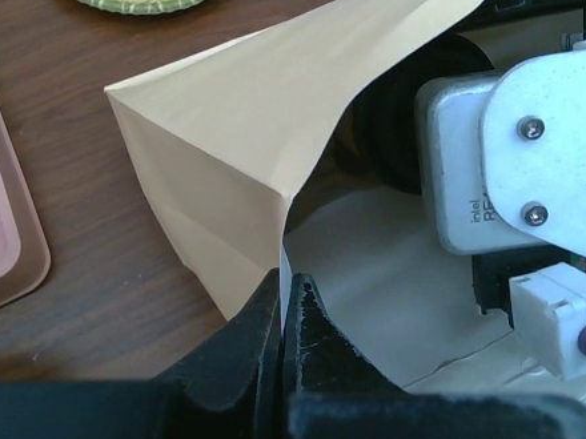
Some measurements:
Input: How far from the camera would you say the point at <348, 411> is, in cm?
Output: 3.3 cm
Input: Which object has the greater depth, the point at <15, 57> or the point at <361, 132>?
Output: The point at <15, 57>
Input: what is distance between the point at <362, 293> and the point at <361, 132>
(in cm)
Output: 10.5 cm
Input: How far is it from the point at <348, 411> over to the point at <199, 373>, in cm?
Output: 5.1 cm
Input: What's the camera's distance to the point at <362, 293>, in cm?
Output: 32.4 cm
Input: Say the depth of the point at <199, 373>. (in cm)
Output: 8.0 cm
